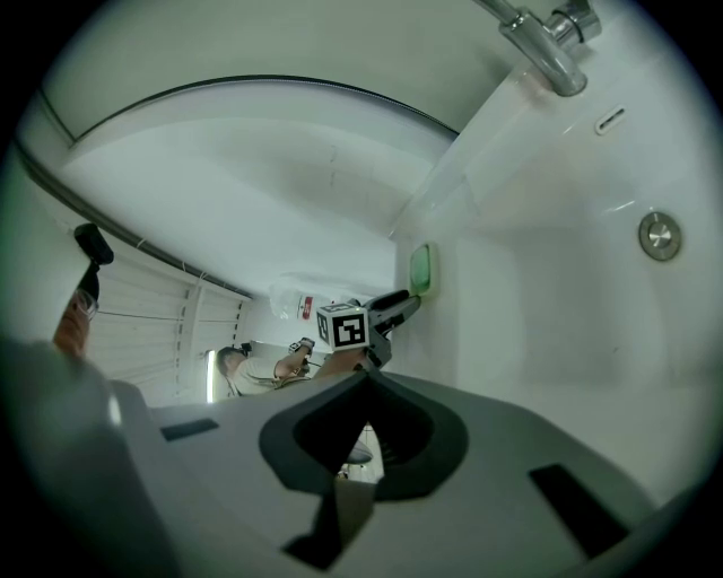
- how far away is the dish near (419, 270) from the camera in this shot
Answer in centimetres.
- 36.6cm
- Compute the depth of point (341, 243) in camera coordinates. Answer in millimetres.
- 638mm
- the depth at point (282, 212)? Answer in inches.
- 18.6in
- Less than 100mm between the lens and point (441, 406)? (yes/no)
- Yes
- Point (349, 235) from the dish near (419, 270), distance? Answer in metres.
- 0.303m
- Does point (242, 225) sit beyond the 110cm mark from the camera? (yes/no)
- No
